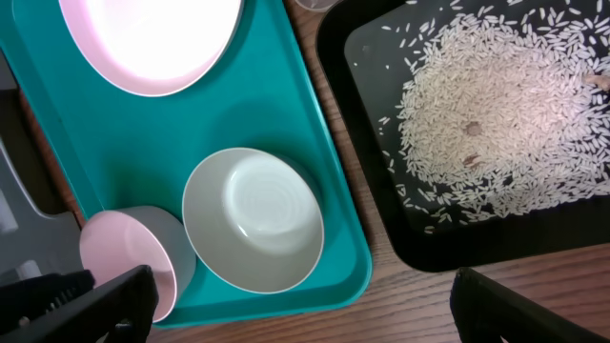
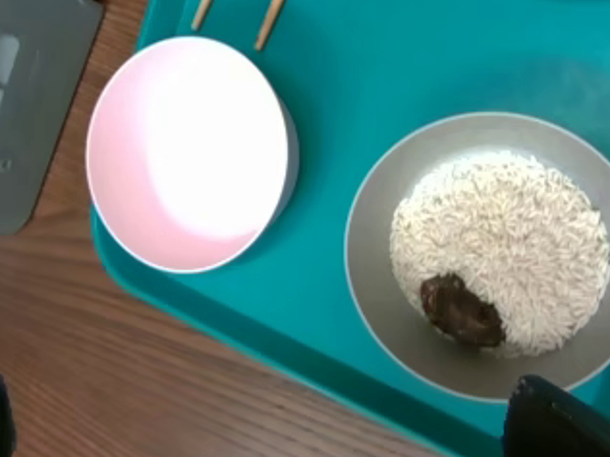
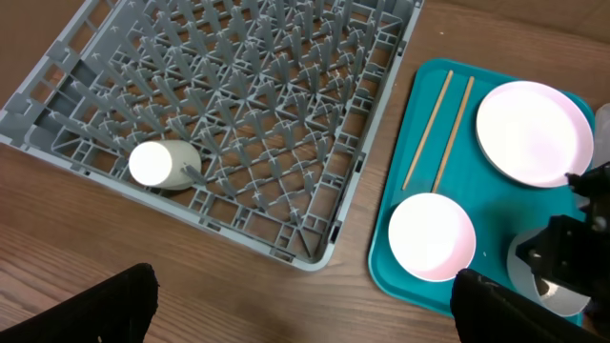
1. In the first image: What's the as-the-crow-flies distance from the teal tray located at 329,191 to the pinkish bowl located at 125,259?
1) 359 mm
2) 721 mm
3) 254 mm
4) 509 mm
3) 254 mm
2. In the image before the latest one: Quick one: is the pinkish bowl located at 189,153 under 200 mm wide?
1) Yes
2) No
1) Yes
